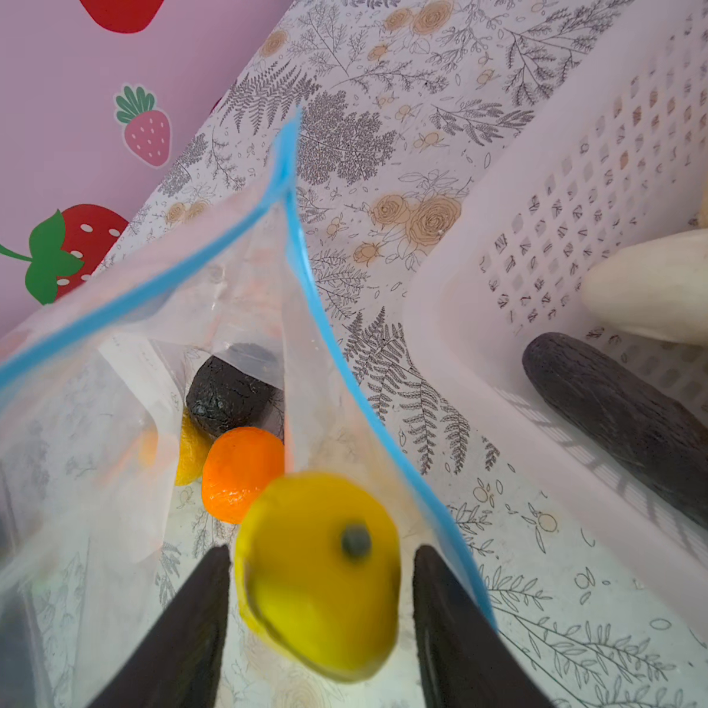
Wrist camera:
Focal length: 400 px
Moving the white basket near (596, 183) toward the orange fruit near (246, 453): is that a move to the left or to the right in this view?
left
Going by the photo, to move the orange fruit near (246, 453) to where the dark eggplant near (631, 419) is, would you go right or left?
right
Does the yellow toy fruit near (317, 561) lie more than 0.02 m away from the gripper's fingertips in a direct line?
No.
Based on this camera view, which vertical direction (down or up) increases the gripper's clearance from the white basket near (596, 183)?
down
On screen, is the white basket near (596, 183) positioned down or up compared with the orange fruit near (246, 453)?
up
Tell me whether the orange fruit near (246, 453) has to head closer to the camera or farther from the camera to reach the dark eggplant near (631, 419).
closer
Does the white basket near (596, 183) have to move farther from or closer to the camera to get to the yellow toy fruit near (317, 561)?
closer
